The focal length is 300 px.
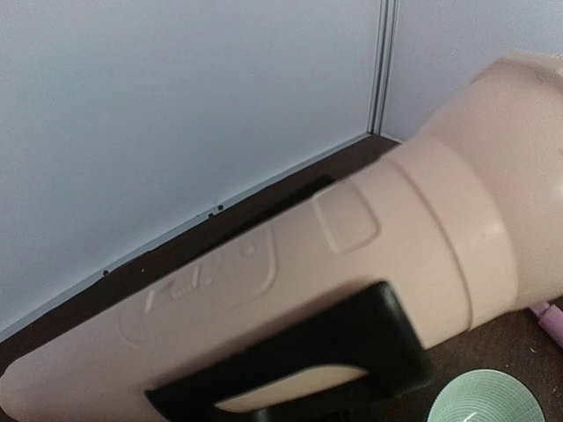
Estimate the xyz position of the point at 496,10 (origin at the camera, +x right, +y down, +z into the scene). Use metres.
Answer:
(0.436, -0.438, 0.406)

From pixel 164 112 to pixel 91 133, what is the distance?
0.096m

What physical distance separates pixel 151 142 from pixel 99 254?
0.161 meters

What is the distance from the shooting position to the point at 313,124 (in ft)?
1.843

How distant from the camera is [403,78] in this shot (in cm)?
64.0

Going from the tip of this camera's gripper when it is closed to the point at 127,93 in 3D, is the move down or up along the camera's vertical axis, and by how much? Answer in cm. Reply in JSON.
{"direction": "up", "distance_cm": 19.9}

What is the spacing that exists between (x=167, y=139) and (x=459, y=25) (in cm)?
63.8

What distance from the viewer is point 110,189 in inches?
12.49

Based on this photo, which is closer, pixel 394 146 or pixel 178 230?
pixel 178 230

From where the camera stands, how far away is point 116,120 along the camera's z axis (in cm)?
29.0

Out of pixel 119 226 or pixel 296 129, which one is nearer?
pixel 119 226

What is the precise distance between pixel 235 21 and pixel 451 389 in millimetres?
476

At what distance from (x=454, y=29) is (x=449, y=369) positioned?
66.2 centimetres

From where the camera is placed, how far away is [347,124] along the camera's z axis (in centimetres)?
65.1

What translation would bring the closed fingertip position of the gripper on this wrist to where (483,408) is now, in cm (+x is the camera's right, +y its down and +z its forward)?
(15.4, 9.8, 7.5)

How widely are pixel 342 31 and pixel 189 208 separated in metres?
0.451

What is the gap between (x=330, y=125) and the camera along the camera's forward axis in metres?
0.604

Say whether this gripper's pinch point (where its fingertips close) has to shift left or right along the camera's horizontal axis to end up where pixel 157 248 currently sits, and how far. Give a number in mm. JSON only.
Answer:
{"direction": "left", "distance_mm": 178}

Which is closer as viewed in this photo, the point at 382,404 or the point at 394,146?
the point at 382,404

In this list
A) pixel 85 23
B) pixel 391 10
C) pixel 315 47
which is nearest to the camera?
pixel 85 23

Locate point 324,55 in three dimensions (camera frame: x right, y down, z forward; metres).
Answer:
(0.067, -0.310, 0.499)

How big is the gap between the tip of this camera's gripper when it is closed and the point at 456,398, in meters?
0.169

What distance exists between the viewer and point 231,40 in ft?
1.161

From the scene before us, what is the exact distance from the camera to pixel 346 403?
5.8cm

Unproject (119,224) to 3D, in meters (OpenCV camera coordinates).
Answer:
(-0.222, 0.006, 0.344)

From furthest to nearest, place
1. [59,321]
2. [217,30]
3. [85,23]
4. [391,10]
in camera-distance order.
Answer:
[391,10] > [217,30] > [59,321] > [85,23]

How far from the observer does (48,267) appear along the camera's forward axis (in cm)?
28.2
